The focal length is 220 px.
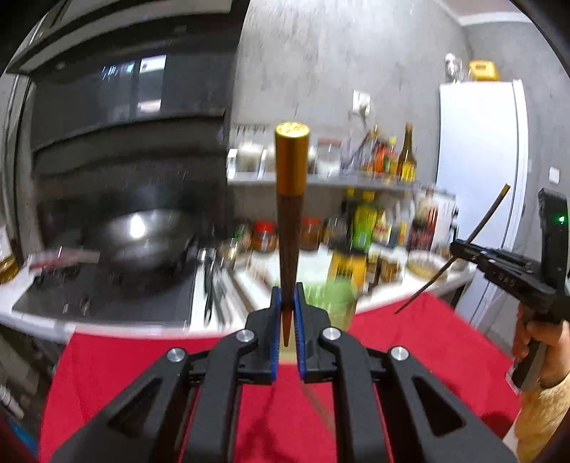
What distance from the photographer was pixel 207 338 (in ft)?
1.304

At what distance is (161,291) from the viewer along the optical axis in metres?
0.512

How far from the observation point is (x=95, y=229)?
50.7 cm

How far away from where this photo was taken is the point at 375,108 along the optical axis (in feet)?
2.523

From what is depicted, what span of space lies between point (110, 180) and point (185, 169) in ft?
0.989

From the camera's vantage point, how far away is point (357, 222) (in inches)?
34.91

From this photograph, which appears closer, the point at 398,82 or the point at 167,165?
the point at 167,165

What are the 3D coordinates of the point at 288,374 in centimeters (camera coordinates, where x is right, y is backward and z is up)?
(0.6, -33.6, -23.8)

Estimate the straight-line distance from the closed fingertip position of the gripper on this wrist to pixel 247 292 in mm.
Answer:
470

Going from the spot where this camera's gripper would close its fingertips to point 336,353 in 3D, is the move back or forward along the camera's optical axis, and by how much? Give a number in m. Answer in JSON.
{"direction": "back", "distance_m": 0.063}

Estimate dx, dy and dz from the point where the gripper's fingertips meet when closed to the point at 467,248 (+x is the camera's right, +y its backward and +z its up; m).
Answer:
(0.210, -0.057, 0.025)

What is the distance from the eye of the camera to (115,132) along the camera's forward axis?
0.513 metres

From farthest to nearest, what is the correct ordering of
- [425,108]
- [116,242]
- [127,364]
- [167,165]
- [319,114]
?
[425,108]
[319,114]
[167,165]
[116,242]
[127,364]

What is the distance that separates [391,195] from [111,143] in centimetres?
112.8

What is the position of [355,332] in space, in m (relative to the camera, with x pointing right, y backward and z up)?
(0.158, -0.438, -0.205)

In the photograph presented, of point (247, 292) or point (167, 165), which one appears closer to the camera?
point (247, 292)

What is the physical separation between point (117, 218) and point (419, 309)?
3.267 feet

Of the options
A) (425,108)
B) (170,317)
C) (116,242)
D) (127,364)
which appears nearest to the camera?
(127,364)

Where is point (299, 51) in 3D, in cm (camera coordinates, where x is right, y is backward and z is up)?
(5.7, -60.4, 72.0)

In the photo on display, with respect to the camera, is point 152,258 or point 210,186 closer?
point 152,258

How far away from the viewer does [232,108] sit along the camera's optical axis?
2.107ft

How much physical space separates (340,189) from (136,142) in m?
0.790

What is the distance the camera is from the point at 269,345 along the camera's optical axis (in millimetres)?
74

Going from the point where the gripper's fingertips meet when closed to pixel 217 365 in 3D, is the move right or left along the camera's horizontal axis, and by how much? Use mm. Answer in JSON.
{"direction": "left", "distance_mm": 21}

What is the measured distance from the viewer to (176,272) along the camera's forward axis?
1.941 ft

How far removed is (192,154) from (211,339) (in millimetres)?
579
